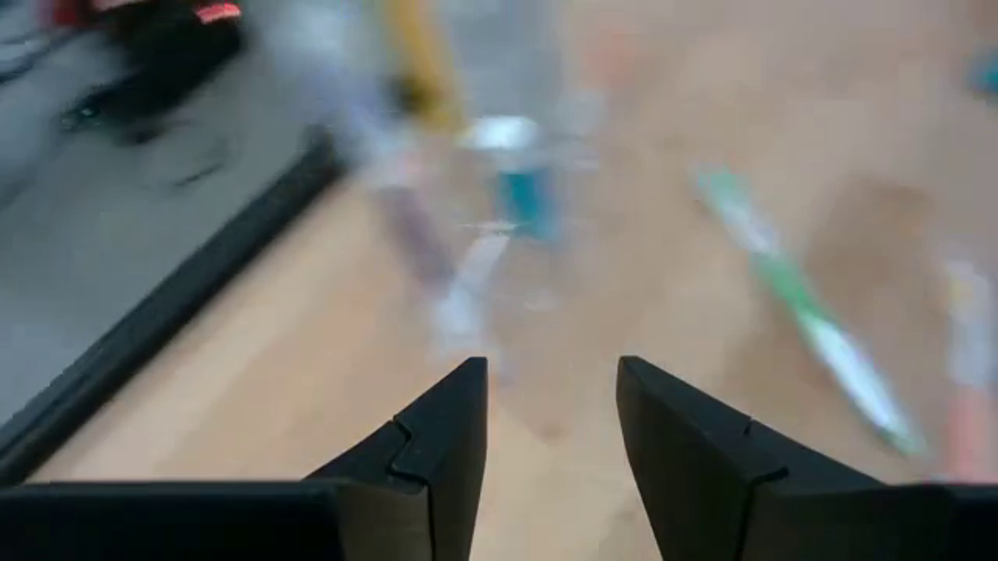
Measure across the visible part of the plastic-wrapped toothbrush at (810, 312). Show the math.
Real span ≈ 19.3 cm
Endpoints: (707, 170), (915, 456)
Span in pixels = sqrt((915 - 707)^2 + (456 - 170)^2) = 354 px
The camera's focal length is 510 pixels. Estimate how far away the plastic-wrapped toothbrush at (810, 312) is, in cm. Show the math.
Distance = focal length * real span / span in pixels = 510 * 19.3 / 354 = 27.8 cm
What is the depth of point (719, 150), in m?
0.339
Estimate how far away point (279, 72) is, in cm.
201.7
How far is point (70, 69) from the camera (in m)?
2.125
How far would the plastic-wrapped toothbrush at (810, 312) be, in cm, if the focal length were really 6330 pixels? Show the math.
Distance = focal length * real span / span in pixels = 6330 * 19.3 / 354 = 345.1 cm
